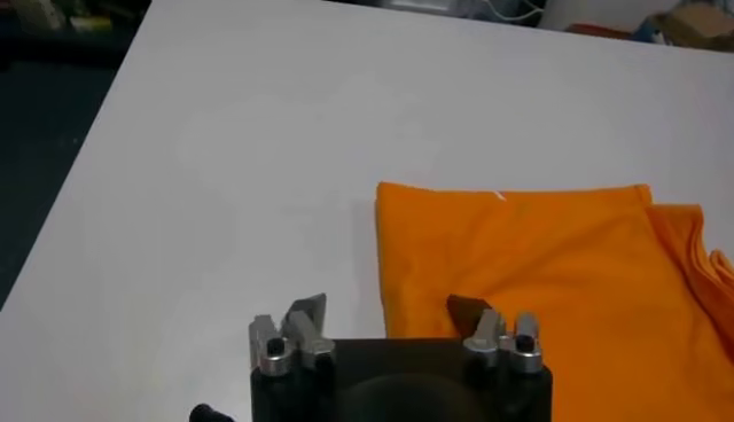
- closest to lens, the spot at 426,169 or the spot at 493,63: spot at 426,169
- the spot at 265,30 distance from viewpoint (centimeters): 43.2
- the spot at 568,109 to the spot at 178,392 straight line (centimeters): 46.9
